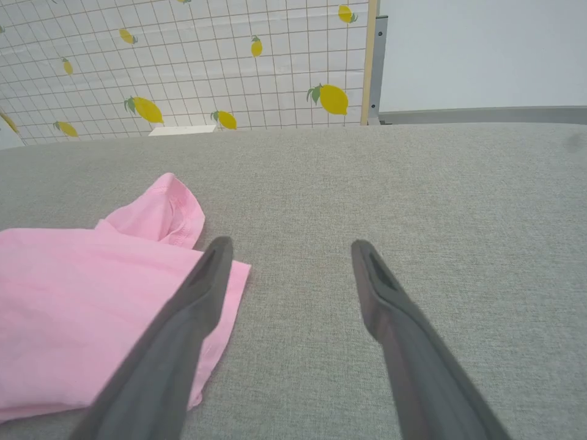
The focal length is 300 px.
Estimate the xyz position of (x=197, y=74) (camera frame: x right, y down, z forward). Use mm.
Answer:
(-249, -377, 763)

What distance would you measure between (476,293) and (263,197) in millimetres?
192

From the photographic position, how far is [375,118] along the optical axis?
926mm

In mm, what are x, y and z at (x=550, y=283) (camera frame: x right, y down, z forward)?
(180, 44, 213)

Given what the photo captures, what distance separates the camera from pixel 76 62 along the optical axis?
0.761 meters

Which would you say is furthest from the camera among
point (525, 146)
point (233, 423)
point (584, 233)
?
point (525, 146)

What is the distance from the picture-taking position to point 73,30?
2.320 feet

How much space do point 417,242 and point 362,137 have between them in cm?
17.6

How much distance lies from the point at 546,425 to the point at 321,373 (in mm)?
121

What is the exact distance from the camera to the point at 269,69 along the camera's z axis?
73.9 cm

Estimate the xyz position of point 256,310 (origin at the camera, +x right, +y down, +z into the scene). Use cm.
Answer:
(-2.7, 6.4, 21.2)

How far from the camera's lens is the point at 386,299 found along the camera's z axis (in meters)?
0.084

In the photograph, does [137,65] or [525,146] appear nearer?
[525,146]

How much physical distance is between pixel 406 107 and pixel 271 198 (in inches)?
31.34

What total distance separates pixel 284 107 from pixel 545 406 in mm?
773

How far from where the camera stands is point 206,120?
84.9 centimetres

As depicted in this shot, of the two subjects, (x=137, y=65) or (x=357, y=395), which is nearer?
(x=357, y=395)

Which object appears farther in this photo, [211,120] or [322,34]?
[211,120]

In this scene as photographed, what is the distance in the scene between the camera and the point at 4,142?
37.83 inches

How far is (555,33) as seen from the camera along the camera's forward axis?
75.5 cm

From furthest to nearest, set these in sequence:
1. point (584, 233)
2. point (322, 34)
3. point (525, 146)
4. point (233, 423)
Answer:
1. point (322, 34)
2. point (525, 146)
3. point (584, 233)
4. point (233, 423)

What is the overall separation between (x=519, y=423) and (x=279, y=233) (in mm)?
194

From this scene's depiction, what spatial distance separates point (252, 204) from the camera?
289mm
